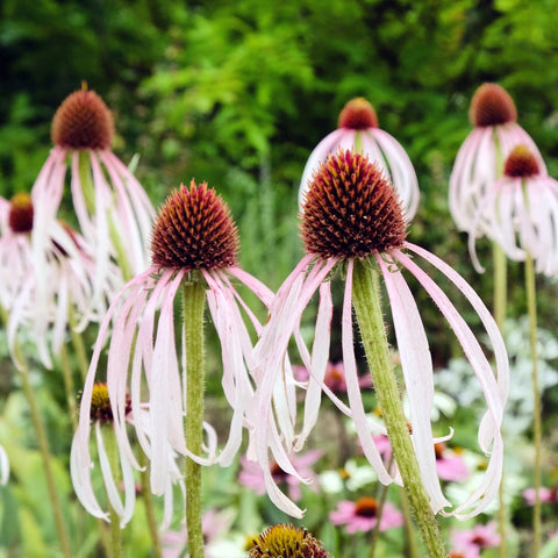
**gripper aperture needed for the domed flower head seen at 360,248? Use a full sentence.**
The real width of the domed flower head seen at 360,248 is roughly 2.5 inches.

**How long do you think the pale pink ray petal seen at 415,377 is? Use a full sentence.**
The actual length of the pale pink ray petal seen at 415,377 is close to 2.6 inches.

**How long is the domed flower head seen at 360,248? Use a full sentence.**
In the real world, the longest dimension of the domed flower head seen at 360,248 is about 4.0 inches.

